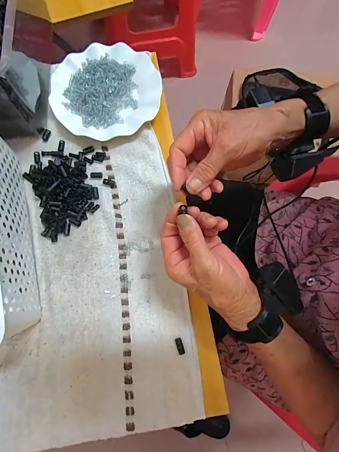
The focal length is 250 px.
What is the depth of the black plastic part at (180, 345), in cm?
33.9
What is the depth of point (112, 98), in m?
0.41
